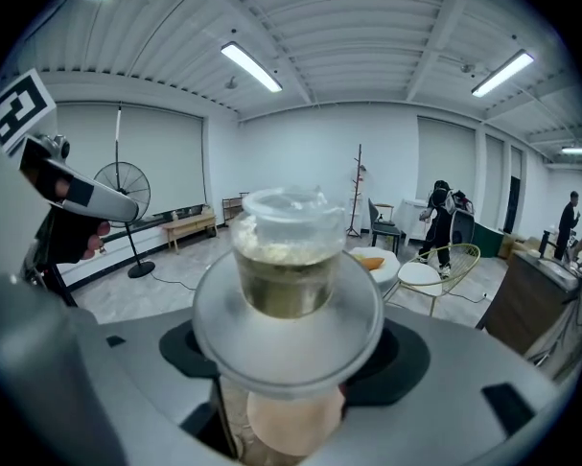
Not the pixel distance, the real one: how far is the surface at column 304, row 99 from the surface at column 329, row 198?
Just about 209.0 centimetres.

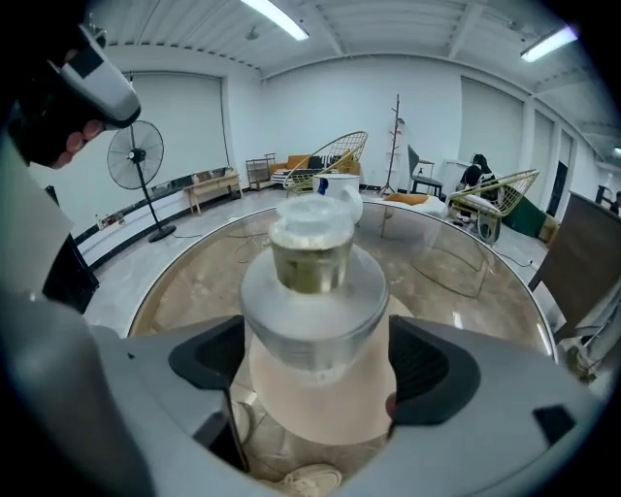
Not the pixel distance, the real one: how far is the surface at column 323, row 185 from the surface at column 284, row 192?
Just about 267.9 centimetres.

